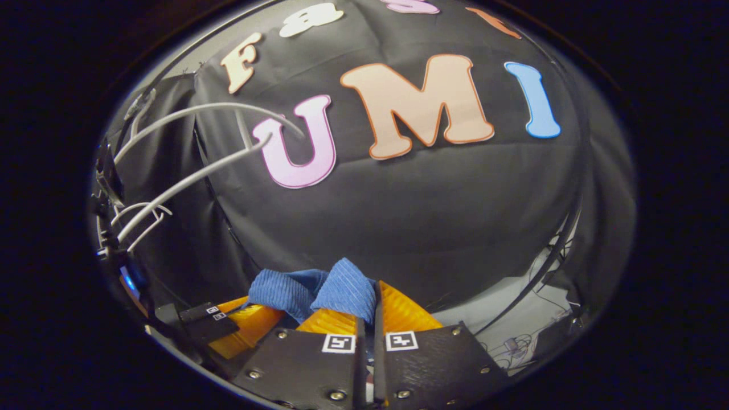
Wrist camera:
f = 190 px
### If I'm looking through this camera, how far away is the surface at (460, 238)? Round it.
52 cm

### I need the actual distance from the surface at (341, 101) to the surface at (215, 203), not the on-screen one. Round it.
70 cm

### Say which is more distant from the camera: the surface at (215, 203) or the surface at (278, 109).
the surface at (215, 203)

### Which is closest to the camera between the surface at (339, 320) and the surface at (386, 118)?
the surface at (339, 320)

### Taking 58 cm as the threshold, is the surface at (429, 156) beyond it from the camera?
no

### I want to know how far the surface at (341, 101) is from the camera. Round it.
39 cm

